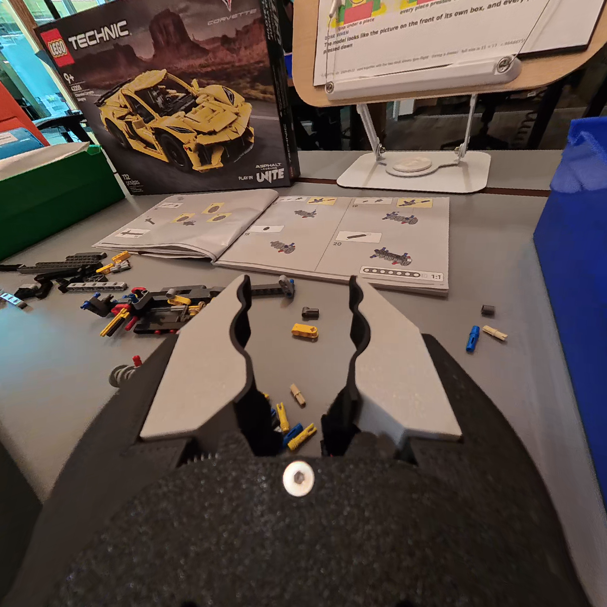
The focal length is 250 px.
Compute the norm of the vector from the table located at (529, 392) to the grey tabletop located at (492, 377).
~2.0 cm.
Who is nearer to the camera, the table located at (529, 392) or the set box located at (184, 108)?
The table.
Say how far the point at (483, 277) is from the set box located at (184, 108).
~50.9 cm.
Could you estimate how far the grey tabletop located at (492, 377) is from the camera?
~17.6 cm.
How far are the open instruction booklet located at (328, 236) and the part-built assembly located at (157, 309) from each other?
~21.6 cm.
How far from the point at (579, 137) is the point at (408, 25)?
~22.7 cm.
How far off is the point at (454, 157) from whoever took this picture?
~43.8 cm.
